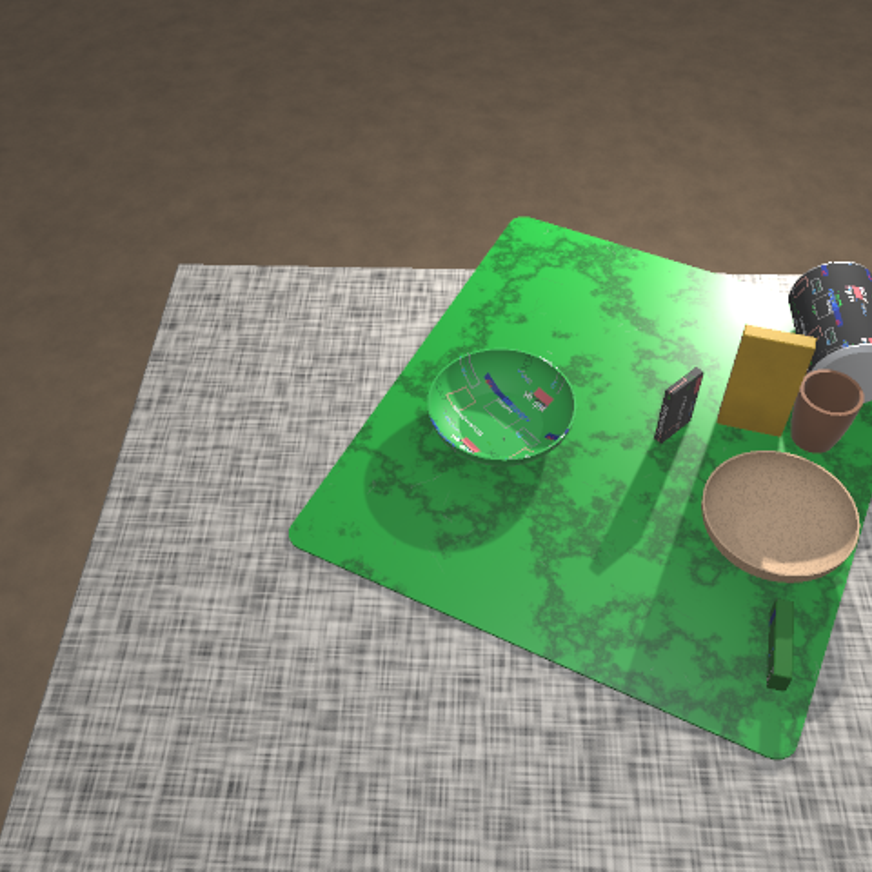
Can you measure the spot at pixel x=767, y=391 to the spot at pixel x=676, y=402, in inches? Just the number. 3
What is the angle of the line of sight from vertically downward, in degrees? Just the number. 39
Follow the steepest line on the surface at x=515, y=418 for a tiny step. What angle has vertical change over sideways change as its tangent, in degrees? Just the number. 0
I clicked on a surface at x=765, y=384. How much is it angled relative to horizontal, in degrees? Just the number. 90
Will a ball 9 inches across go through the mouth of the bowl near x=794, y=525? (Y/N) N
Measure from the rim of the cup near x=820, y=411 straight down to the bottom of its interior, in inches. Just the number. 2
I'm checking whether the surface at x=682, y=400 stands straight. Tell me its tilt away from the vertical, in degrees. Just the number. 1
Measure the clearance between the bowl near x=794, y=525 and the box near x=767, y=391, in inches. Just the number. 2
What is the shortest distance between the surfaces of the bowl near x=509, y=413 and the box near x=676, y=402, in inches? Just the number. 3
